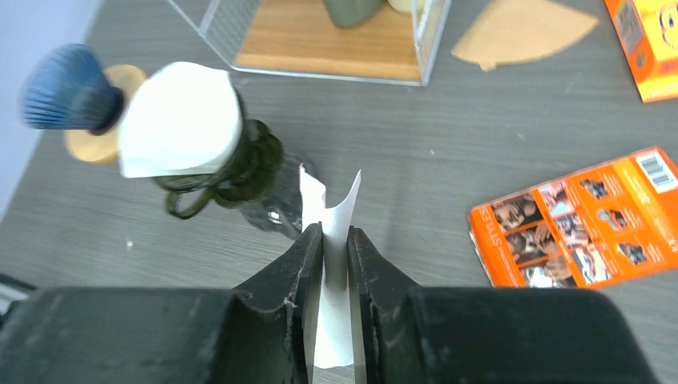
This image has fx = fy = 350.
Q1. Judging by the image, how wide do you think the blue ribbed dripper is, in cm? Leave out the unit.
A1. 8.5

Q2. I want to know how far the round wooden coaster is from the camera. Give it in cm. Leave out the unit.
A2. 37.0

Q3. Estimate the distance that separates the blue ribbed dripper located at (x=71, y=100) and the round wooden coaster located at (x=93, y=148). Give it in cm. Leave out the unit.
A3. 5.2

